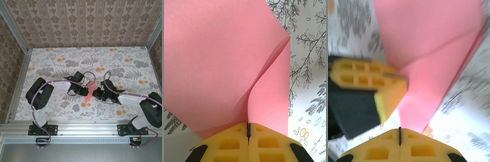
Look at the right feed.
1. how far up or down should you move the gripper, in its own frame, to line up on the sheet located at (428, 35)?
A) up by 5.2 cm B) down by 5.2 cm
A
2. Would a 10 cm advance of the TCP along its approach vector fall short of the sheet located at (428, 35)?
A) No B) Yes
A
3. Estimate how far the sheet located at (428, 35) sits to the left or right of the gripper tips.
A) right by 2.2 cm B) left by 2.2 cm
A
